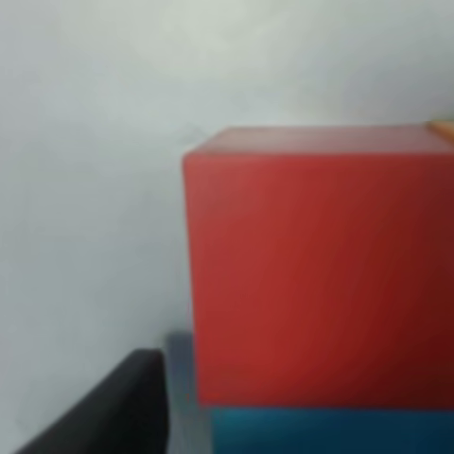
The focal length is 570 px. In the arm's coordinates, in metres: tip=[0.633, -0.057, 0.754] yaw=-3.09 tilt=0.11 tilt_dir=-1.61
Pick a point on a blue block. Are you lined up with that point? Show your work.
Blue block: pixel (243, 430)
Going straight down, the gripper lands at: (300, 377)
Offset right in the picture ~ -0.011 m
Offset up in the picture ~ 0.004 m
Picture right, in the arm's axes = (cos(yaw), sin(yaw)) = (cos(-3.09), sin(-3.09)) = (-0.999, -0.052)
Picture up, in the arm's axes = (-sin(yaw), cos(yaw)) = (0.052, -0.999)
Move = offset right * picture right + offset up * picture up = -0.011 * (-0.999, -0.052) + 0.004 * (0.052, -0.999) = (0.011, -0.003) m
New position = tip + move = (0.633, -0.057) + (0.011, -0.003) = (0.644, -0.060) m
Distance to move = sqrt(0.011**2 + (-0.003)**2) = 0.011 m
Lined up (within 0.02 m)? 0.011 < 0.02, so yes
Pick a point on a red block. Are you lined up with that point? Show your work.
Red block: pixel (331, 234)
Going straight down, the gripper lands at: (300, 377)
Offset right in the picture ~ 0.003 m
Offset up in the picture ~ 0.038 m
Picture right, in the arm's axes = (cos(yaw), sin(yaw)) = (cos(-3.09), sin(-3.09)) = (-0.999, -0.052)
Picture up, in the arm's axes = (-sin(yaw), cos(yaw)) = (0.052, -0.999)
Move = offset right * picture right + offset up * picture up = 0.003 * (-0.999, -0.052) + 0.038 * (0.052, -0.999) = (-0.001, -0.038) m
New position = tip + move = (0.633, -0.057) + (-0.001, -0.038) = (0.632, -0.095) m
Distance to move = sqrt((-0.001)**2 + (-0.038)**2) = 0.038 m
Lined up (within 0.02 m)? 0.038 >= 0.02, so no
